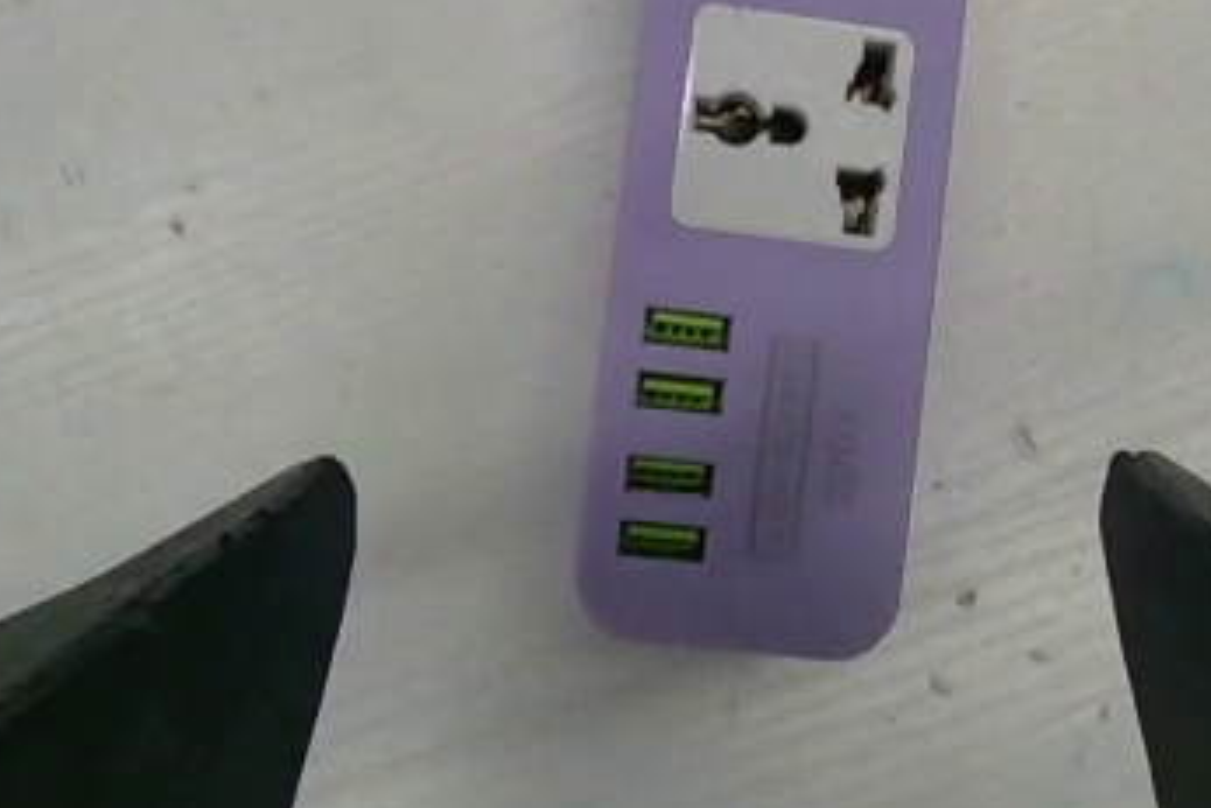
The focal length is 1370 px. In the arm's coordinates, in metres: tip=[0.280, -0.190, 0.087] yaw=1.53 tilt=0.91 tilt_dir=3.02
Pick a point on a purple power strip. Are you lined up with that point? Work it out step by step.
Purple power strip: pixel (750, 501)
Spot straight below the gripper: (707, 444)
Offset right in the picture ≈ 0.006 m
Offset up in the picture ≈ -0.009 m
Picture right, in the arm's axes = (cos(yaw), sin(yaw)) = (cos(1.53), sin(1.53)) = (0.041, 0.999)
Picture up, in the arm's axes = (-sin(yaw), cos(yaw)) = (-0.999, 0.041)
Move = offset right * picture right + offset up * picture up = 0.006 * (0.041, 0.999) + (-0.009) * (-0.999, 0.041) = (0.009, 0.006) m
Goal = tip + move = (0.280, -0.190) + (0.009, 0.006) = (0.289, -0.184) m
Distance to move = sqrt(0.009^2 + 0.006^2) = 0.011 m
Lined up (within 0.02 m)? 0.011 < 0.02, so yes
